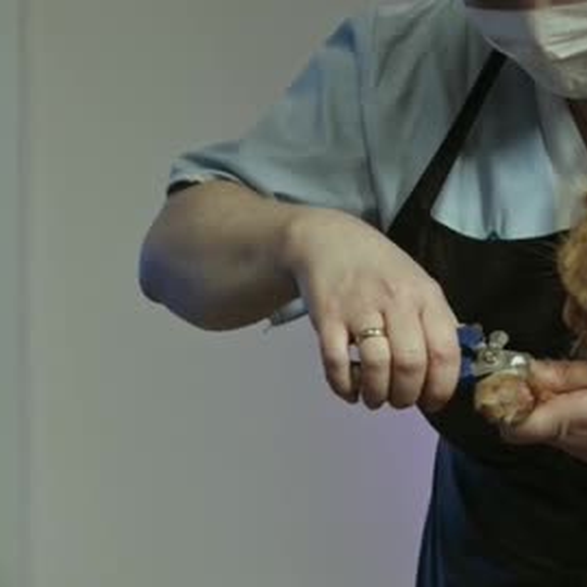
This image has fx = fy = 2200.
- How far is the surface at 296,179 to the apron strap at 448,151, in feet?
- 0.4 feet
- If I'm looking through this camera, how far away is the apron strap at 448,151, in feet?
- 5.0 feet
- Please tell me the depth of the surface at 418,22 as seen from the camera. [feet]
- 5.3 feet
- In terms of depth, which comes first from the camera: the surface at 581,257 or the surface at 296,179?
- the surface at 581,257
- What depth would a depth sensor at the camera report for the surface at 533,407, in feet?
- 4.4 feet
- Any idea how far the surface at 581,257 is from the surface at 418,22, in feet?
- 1.1 feet
